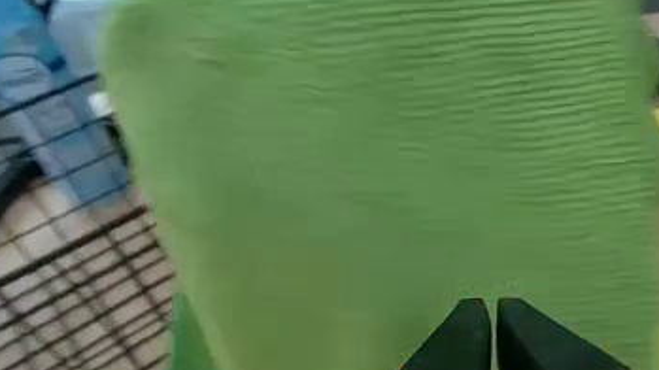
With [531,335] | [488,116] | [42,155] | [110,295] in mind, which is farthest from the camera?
[42,155]

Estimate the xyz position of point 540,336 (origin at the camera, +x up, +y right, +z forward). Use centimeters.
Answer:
(-2.1, 3.0, 8.2)

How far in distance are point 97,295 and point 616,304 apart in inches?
17.67

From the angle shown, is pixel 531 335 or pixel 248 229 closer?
pixel 531 335

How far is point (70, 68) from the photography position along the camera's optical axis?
555 mm

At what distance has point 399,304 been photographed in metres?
0.130

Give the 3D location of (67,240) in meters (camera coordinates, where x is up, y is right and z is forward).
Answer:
(-0.050, -0.223, 0.571)

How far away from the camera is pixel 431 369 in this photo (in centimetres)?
7.4

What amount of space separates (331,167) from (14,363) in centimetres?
41.4

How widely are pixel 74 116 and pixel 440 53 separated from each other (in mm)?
492

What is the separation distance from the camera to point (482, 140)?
0.393ft

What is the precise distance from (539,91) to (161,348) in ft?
1.239

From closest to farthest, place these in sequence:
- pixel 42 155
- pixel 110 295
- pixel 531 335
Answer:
pixel 531 335 < pixel 110 295 < pixel 42 155

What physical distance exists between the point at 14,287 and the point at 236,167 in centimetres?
47.7

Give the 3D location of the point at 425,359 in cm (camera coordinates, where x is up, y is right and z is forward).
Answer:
(-2.3, 1.2, 7.7)

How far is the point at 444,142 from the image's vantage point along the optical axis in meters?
0.121

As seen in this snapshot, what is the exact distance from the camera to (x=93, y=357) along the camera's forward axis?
1.458 feet

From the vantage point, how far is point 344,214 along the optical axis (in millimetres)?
127

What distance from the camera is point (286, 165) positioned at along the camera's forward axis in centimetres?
12.6

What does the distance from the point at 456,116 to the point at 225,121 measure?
0.148 feet

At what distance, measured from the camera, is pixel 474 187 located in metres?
0.122

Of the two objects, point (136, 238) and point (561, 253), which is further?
point (136, 238)

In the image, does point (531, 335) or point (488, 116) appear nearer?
point (531, 335)
